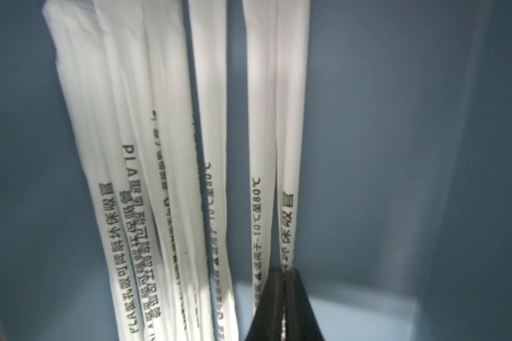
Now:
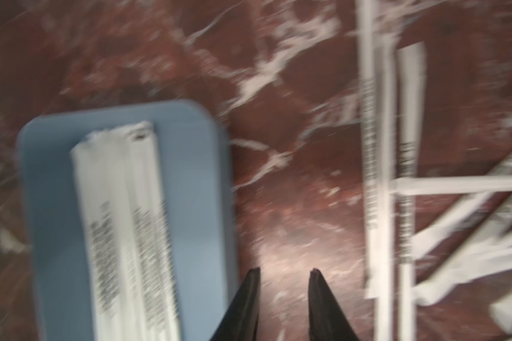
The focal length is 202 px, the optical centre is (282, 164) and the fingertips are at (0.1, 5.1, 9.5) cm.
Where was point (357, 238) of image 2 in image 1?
out of view
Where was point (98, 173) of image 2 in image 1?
[108, 73]
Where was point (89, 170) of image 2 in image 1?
[84, 69]
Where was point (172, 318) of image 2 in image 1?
out of view
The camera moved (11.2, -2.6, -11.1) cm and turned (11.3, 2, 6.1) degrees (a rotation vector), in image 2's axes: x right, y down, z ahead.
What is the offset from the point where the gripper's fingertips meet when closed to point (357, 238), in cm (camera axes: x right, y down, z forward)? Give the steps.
Match in image 1: out of view, so can't triangulate
Depth by eye ≈ 17.2 cm
Right of the camera ≈ 6.4 cm
Down from the camera ≈ 5.9 cm
Offset = (right, down, depth) - fingertips = (6.4, 5.9, 17.2) - (0.1, 5.1, 9.5) = (6.3, 0.8, 7.7) cm
Is that point where the fingertips would close? no
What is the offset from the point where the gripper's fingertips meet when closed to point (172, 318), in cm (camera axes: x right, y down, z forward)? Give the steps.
Match in image 1: out of view, so can't triangulate
Depth by eye ≈ 20.5 cm
Right of the camera ≈ -11.2 cm
Down from the camera ≈ 14.6 cm
Offset = (right, down, depth) - fingertips = (-11.2, 14.6, 20.5) - (0.1, 5.1, 9.5) = (-11.3, 9.5, 11.0) cm
Is that point where the fingertips would close? no
